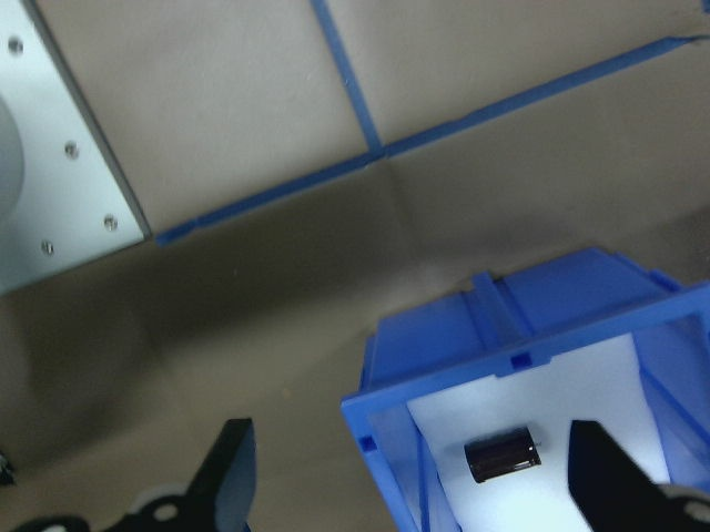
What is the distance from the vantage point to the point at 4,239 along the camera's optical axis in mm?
403

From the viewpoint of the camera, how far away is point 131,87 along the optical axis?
1.232ft

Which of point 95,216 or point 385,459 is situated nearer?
point 385,459

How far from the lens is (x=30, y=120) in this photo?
0.37 meters

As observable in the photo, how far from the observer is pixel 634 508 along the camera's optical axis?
104 mm

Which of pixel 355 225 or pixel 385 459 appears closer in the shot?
pixel 385 459

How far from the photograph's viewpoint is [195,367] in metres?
0.44

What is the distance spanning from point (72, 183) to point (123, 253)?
6.4 centimetres

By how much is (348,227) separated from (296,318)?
88mm

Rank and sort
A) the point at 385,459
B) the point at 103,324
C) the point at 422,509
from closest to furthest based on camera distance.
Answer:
the point at 385,459 → the point at 422,509 → the point at 103,324

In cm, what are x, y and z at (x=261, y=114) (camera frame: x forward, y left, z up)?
(37.4, 7.2, 11.1)

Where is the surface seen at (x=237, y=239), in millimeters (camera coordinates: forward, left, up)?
(402, 95, 21)

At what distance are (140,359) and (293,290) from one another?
0.492 ft

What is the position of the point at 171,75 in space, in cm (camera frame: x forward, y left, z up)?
(37.1, 13.6, 13.8)

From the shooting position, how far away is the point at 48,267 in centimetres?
41.1

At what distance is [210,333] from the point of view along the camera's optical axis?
1.401ft

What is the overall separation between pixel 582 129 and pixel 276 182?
22.4 centimetres

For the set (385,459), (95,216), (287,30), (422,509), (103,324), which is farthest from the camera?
(103,324)

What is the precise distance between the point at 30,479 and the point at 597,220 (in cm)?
55.6

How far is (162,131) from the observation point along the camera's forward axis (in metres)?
0.38

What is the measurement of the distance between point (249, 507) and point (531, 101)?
0.32m

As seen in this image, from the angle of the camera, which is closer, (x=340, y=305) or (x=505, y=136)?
(x=505, y=136)

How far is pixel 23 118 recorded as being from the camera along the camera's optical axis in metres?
0.37
